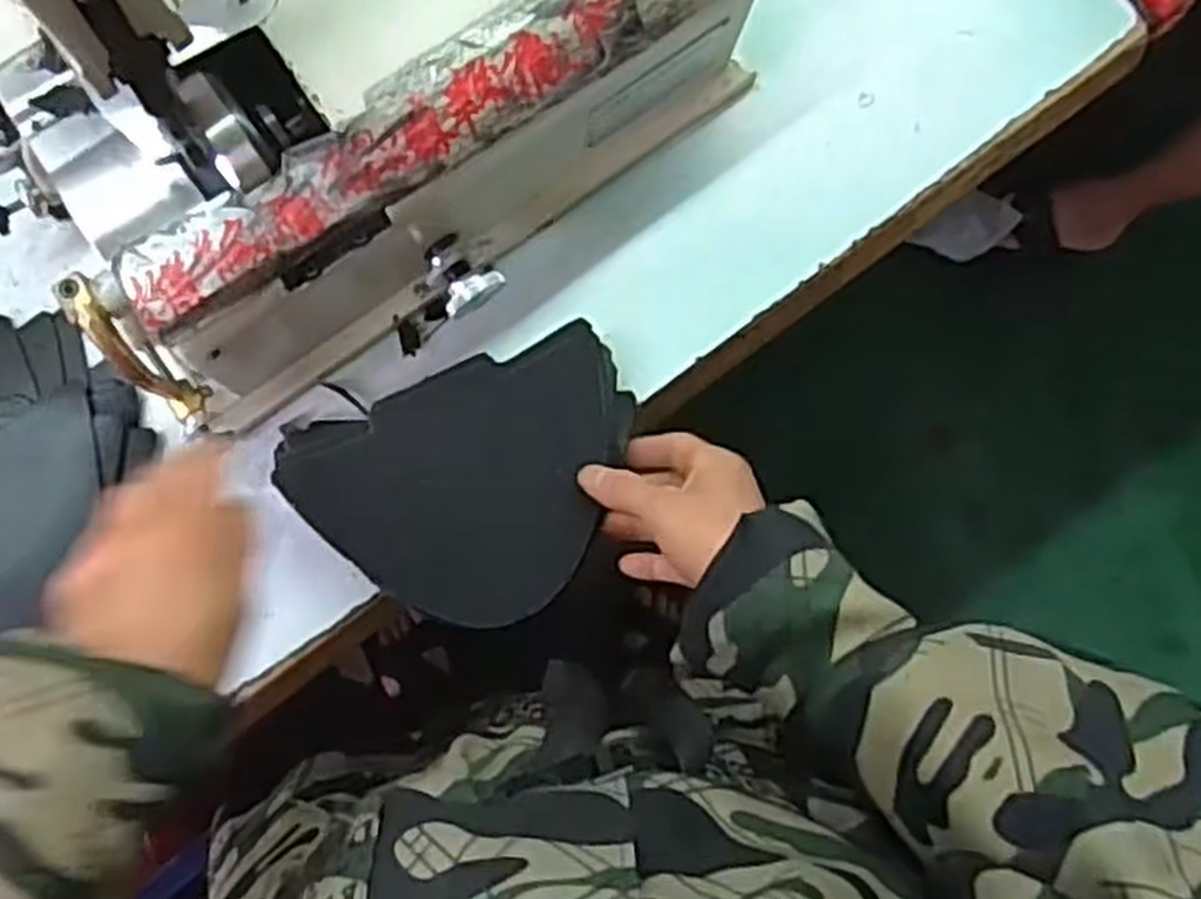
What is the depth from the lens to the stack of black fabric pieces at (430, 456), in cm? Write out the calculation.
Edges: (307, 525), (634, 398)
True span parallel to the image plane ≈ 19.2 cm
Apparent span = √((634 - 307)² + (525 - 398)²) = 351 px
Focal length ≈ 1000 px
Distance = focal length · true span / apparent span = 1000 · 19.2 / 351 = 54.7 cm
